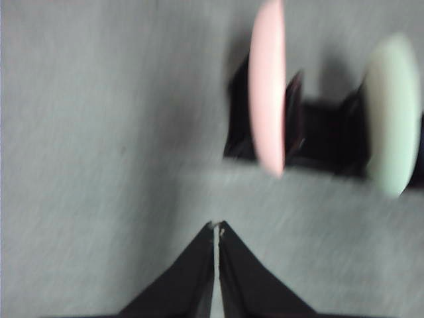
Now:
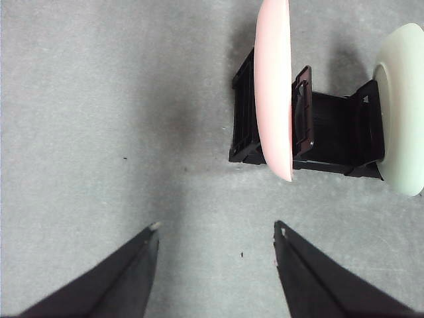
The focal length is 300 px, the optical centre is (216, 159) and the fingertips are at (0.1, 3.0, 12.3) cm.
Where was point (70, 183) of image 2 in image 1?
[69, 171]
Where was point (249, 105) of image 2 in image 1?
[243, 105]
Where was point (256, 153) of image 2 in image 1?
[250, 150]
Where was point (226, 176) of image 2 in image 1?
[220, 170]
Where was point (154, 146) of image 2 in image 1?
[152, 141]
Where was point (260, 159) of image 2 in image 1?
[253, 156]
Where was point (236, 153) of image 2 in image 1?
[231, 149]
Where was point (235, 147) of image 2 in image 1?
[230, 144]
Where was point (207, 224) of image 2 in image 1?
[200, 215]
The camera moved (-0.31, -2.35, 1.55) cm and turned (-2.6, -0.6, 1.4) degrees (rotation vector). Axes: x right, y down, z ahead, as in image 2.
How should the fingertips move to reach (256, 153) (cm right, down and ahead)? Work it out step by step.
Match in image 1: (250, 150)
Lens distortion: small
With the camera's turn undone = (250, 150) rotated by (2.6, 0.6, -1.4) degrees = (253, 135)
Disparity in y = 135 - 153 = -18 px
Pixels from centre = 135 - 159 = -24 px
Depth = (focal length * move down - pixels from centre * move ahead) / disparity = (300 * (-2.35) - (-24) * 1.55) / (-18) = (-705 - (-37.2)) / (-18) = -667.8 / (-18) = 37.1 cm
Right of the camera = (x - centre x) * depth / focal length = (256 - 216) * 37.1 / 300 = 4.9 cm
Down from the camera = (y - centre y) * depth / focal length = (153 - 159) * 37.1 / 300 = -0.7 cm
From the fingertips = (right, down, depth) - fingertips = (4.9, -0.7, 37.1) - (0.1, 3.0, 12.3) = (4.8, -3.7, 24.8) cm
If I closed now, would that point be between the fingertips? no
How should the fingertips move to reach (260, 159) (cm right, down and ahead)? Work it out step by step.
Match in image 1: (253, 156)
Lens distortion: small
With the camera's turn undone = (253, 156) rotated by (2.6, 0.6, -1.4) degrees = (256, 141)
Disparity in y = 141 - 159 = -18 px
Pixels from centre = 141 - 159 = -18 px
Depth = (focal length * move down - pixels from centre * move ahead) / disparity = (300 * (-2.35) - (-18) * 1.55) / (-18) = (-705 - (-27.9)) / (-18) = -677.1 / (-18) = 37.6 cm
Right of the camera = (x - centre x) * depth / focal length = (260 - 216) * 37.6 / 300 = 5.5 cm
Down from the camera = (y - centre y) * depth / focal length = (159 - 159) * 37.6 / 300 = 0.0 cm
From the fingertips = (right, down, depth) - fingertips = (5.5, 0.0, 37.6) - (0.1, 3.0, 12.3) = (5.4, -3.0, 25.3) cm
If I closed now, would that point be between the fingertips? no
